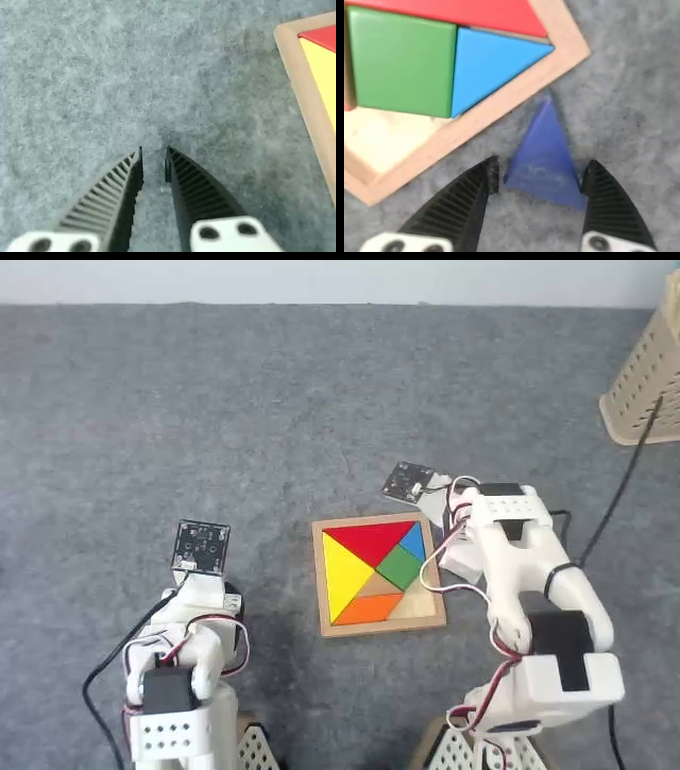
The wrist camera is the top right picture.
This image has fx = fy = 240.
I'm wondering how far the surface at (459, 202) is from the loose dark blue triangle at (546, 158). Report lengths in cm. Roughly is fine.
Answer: 5 cm
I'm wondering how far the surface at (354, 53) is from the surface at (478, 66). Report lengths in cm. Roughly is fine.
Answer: 5 cm
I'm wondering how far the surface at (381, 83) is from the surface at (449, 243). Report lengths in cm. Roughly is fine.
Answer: 7 cm
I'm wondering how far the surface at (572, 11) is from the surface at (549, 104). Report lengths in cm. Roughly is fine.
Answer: 4 cm
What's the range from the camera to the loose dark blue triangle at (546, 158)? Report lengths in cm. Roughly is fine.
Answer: 12 cm
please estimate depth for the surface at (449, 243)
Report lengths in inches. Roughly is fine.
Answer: 3 in
